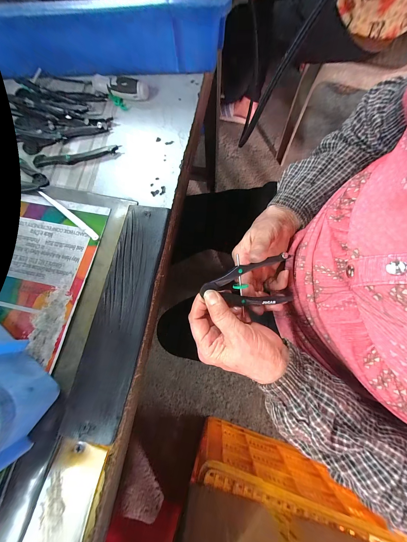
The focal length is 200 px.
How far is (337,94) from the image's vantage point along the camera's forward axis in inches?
42.25

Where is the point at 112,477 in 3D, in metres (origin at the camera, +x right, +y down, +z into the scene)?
(-0.082, 0.188, 0.184)

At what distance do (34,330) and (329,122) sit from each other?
4.694 feet

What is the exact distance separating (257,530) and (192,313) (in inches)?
19.65

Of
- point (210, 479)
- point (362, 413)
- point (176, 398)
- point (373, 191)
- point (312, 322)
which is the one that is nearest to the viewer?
point (373, 191)

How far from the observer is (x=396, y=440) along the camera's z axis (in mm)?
196

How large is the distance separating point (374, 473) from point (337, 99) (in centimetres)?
154.6

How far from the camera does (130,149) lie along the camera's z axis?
276 mm

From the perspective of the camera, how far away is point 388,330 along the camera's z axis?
17.1cm

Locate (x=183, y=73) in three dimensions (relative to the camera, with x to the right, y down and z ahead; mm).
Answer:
(-29, -298, 305)

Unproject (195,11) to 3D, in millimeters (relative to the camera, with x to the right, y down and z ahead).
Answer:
(-10, -307, 239)

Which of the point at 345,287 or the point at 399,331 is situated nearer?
the point at 399,331

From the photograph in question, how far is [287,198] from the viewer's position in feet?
0.944

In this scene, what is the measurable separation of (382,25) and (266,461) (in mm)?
1265

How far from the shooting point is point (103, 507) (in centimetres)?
17.4

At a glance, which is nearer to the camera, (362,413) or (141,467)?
(362,413)

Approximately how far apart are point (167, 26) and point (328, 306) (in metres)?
0.385

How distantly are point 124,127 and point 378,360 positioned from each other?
0.399 m

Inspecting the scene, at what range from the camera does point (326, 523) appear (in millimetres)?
448

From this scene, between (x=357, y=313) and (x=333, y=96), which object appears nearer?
(x=357, y=313)

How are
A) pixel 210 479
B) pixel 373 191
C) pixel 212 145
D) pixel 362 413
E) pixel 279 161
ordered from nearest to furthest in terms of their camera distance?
pixel 373 191 → pixel 362 413 → pixel 210 479 → pixel 212 145 → pixel 279 161

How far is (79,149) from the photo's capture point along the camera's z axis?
27.9 cm

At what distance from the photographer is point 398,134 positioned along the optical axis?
245 mm
